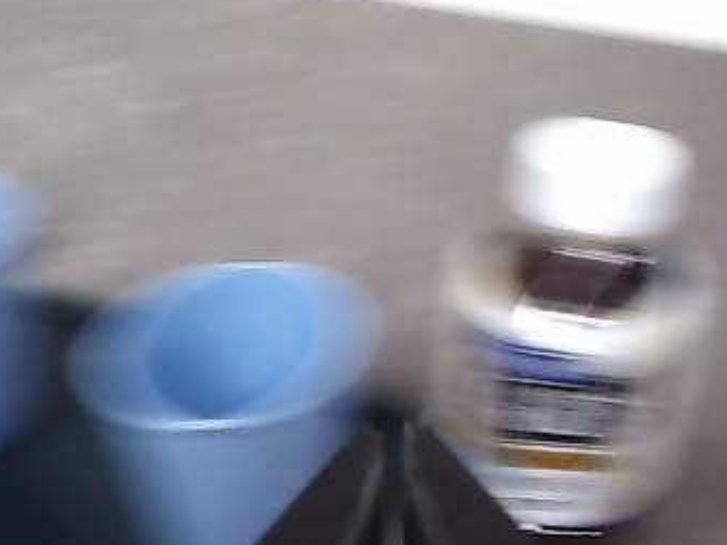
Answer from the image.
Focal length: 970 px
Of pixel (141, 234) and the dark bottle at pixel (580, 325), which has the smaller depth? dark bottle at pixel (580, 325)
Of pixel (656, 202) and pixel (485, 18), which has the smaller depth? pixel (656, 202)
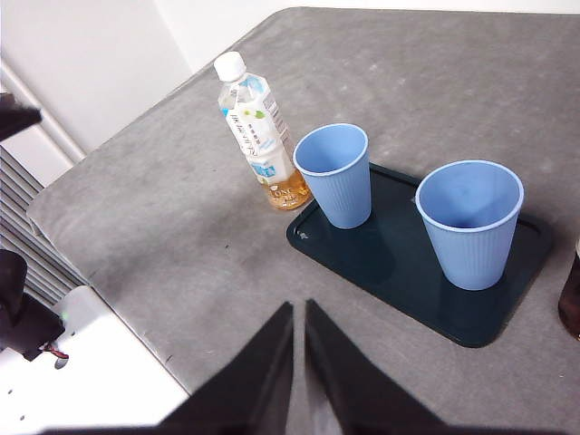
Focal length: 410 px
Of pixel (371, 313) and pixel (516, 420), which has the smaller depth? pixel (516, 420)
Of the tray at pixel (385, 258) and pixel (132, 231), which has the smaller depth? tray at pixel (385, 258)
